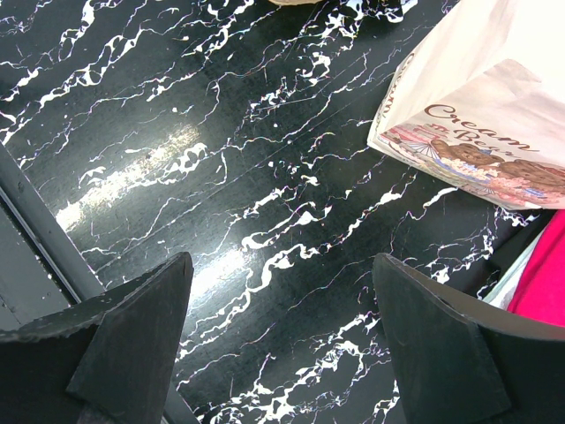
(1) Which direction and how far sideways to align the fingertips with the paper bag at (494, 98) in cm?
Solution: right: 13.2
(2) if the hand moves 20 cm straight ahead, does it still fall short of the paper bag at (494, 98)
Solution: no
